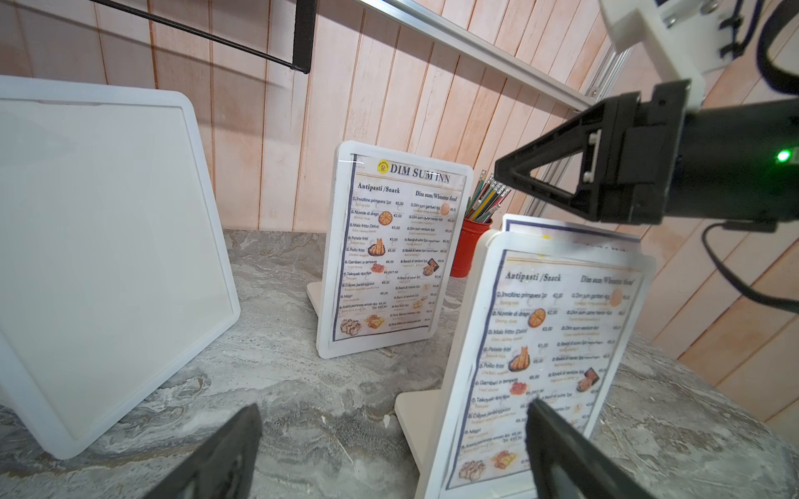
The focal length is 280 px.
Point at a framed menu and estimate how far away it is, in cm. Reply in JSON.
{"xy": [400, 194], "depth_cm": 27.7}
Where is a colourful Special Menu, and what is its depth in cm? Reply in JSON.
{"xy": [562, 304], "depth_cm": 19.3}
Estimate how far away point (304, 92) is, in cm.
45.6
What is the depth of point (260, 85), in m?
0.424
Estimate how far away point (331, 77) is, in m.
0.466
